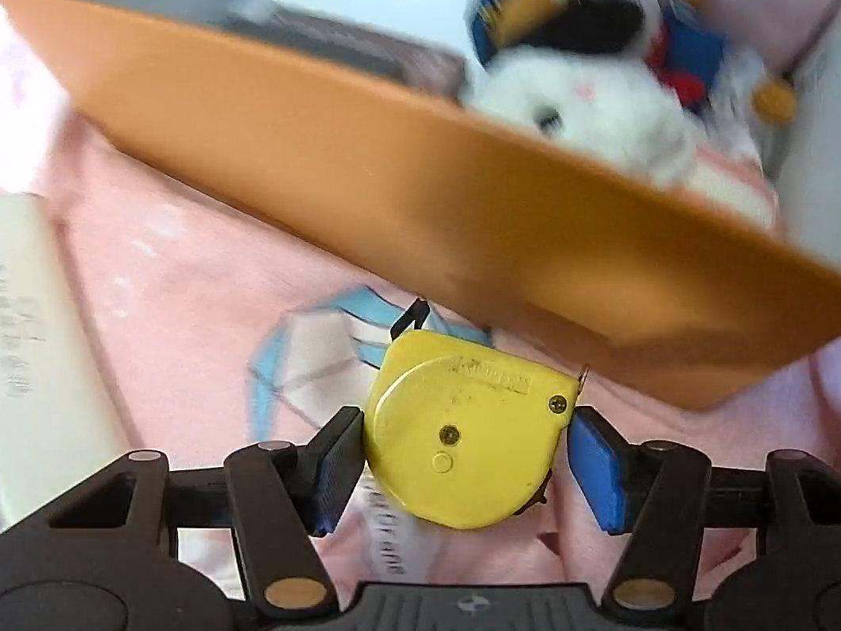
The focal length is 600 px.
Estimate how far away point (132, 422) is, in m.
0.185
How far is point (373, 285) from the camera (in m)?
0.217
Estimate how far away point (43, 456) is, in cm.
16.0
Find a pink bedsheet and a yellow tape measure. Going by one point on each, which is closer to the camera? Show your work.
Pink bedsheet: at (168, 257), depth ≈ 21.1 cm
Yellow tape measure: at (470, 440), depth ≈ 13.3 cm
Compare the depths: 13.3 < 21.1
Closer: yellow tape measure
